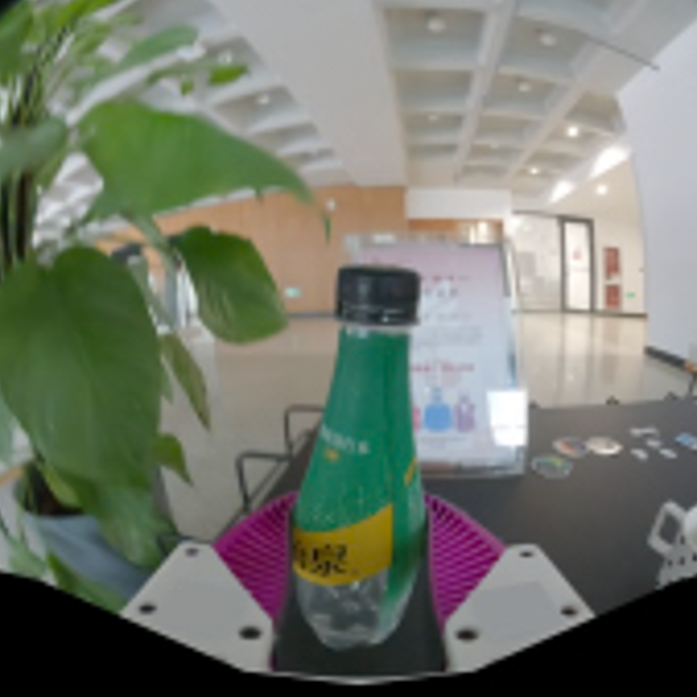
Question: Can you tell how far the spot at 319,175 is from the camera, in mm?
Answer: Depth: 6491 millimeters.

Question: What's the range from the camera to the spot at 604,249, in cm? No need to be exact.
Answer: 640 centimeters from the camera.

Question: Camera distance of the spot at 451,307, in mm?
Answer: I'd say 473 millimeters.

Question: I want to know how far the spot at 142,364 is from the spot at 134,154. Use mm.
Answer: I'd say 193 millimeters.

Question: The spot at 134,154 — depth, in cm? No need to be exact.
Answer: Close to 23 centimeters.

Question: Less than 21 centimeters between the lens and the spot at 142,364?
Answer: no

